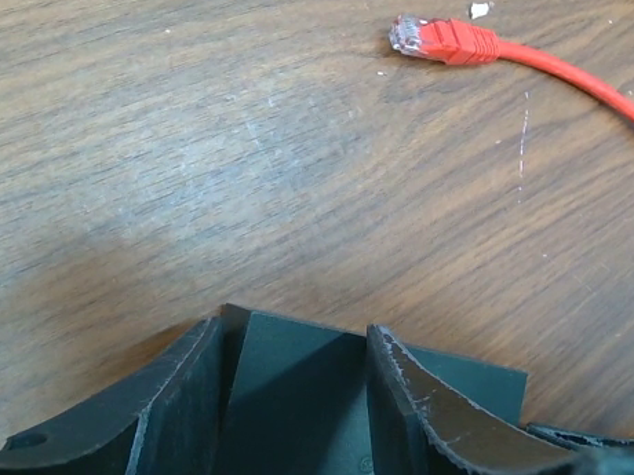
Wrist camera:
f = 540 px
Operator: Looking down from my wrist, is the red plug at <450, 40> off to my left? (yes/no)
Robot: No.
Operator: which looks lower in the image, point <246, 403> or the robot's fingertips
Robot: Point <246, 403>.
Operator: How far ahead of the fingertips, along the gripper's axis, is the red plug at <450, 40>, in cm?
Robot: 9.5 cm.
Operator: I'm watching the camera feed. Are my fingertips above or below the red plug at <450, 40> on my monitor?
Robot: Below.
